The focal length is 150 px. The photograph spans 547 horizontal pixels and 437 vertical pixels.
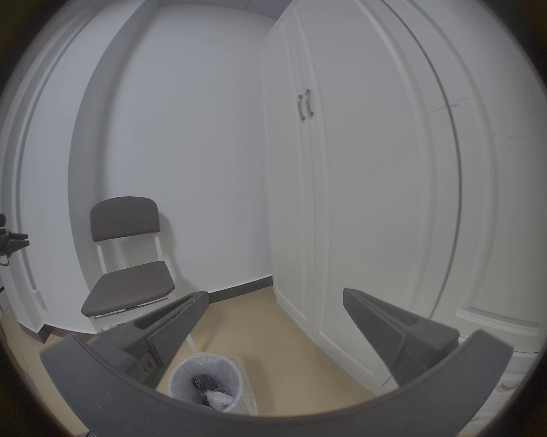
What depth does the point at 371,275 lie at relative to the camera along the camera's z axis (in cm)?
33.1

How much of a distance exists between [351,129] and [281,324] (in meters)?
0.976

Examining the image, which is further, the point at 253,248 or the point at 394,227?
the point at 253,248

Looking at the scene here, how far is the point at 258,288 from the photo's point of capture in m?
1.134

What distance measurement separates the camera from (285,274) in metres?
0.763

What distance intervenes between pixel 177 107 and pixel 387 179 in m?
1.174

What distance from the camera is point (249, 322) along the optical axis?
78.2 cm

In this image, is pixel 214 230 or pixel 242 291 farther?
pixel 242 291

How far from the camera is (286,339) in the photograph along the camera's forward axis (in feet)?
2.122

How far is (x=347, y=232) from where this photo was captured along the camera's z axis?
1.287 ft

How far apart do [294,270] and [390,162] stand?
57.9 centimetres

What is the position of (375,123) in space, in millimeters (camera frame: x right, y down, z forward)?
(237, -225, 262)

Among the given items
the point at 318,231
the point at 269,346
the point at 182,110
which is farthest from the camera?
the point at 182,110

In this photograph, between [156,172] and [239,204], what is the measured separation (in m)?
0.575

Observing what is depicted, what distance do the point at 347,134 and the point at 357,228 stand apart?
25.5 centimetres

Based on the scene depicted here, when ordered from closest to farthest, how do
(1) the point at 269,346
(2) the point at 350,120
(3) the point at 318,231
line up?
(2) the point at 350,120, (3) the point at 318,231, (1) the point at 269,346

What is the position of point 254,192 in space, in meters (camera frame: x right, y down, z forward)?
(-0.132, -0.195, 1.032)

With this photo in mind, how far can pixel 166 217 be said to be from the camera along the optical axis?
0.780 metres

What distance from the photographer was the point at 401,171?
238 mm

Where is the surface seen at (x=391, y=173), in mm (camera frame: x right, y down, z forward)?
(257, -100, 258)

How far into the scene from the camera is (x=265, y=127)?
2.424 feet

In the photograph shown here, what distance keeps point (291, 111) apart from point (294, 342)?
1.096 meters
